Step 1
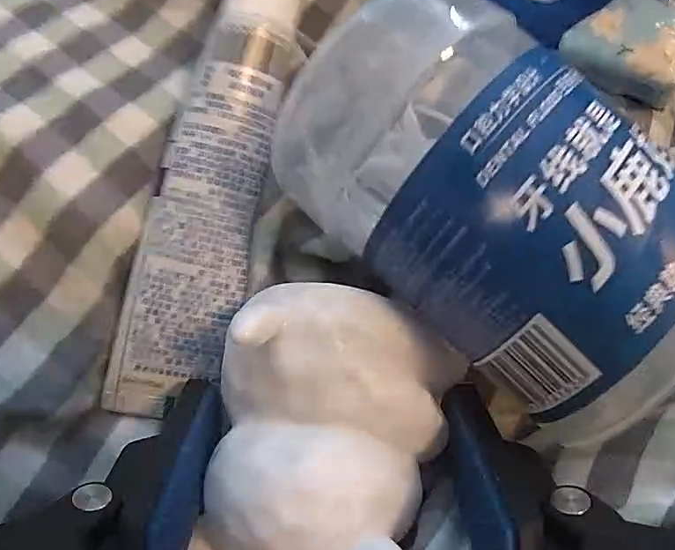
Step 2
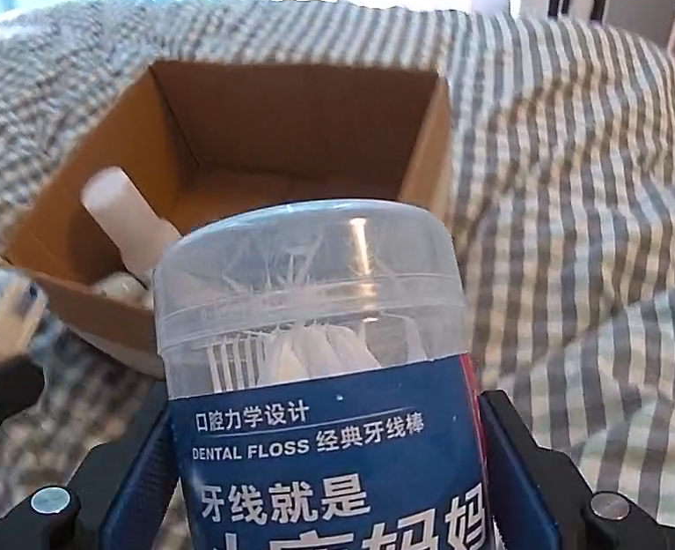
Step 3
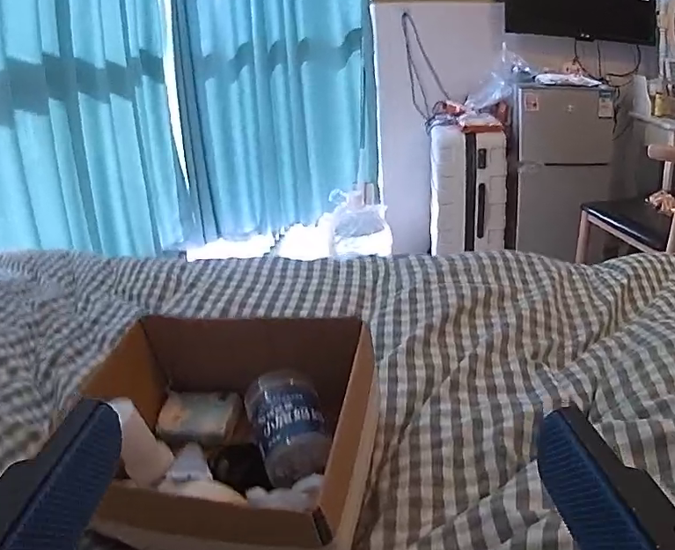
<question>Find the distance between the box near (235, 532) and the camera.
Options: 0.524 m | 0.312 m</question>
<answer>0.312 m</answer>
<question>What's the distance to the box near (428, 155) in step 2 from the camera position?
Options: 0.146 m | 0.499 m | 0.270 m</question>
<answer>0.270 m</answer>
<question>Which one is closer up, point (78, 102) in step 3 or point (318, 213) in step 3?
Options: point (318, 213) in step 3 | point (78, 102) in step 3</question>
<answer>point (78, 102) in step 3</answer>
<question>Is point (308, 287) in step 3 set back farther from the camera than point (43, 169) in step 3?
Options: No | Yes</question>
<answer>No</answer>
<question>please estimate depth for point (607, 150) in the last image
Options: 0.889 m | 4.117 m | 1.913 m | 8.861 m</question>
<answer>1.913 m</answer>
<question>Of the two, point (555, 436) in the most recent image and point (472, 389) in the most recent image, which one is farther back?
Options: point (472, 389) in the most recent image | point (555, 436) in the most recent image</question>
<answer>point (472, 389) in the most recent image</answer>
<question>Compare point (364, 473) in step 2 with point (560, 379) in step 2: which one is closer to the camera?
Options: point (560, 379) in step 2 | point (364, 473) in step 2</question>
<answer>point (364, 473) in step 2</answer>
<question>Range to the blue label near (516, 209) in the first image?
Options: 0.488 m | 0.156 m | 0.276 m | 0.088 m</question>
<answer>0.088 m</answer>
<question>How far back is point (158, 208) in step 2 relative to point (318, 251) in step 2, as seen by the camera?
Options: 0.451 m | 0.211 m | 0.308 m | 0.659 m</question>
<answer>0.308 m</answer>
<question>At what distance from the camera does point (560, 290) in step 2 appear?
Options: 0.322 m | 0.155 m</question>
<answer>0.322 m</answer>
